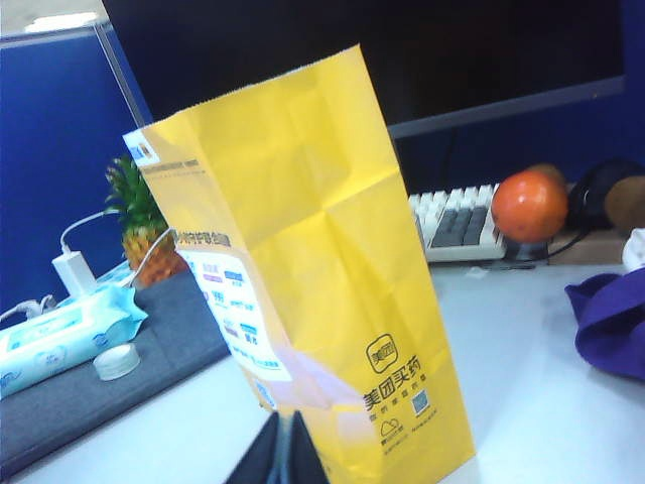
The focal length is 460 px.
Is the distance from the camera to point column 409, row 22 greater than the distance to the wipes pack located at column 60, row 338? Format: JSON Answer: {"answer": false}
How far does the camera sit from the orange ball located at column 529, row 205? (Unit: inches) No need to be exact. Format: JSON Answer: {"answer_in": 19}
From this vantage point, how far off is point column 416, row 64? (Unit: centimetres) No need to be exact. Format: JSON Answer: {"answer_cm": 51}
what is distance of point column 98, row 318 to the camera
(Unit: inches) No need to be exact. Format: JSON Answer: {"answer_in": 24}
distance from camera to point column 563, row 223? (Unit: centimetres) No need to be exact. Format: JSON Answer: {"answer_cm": 50}
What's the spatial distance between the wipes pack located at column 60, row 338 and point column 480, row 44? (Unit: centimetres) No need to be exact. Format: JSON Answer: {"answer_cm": 59}
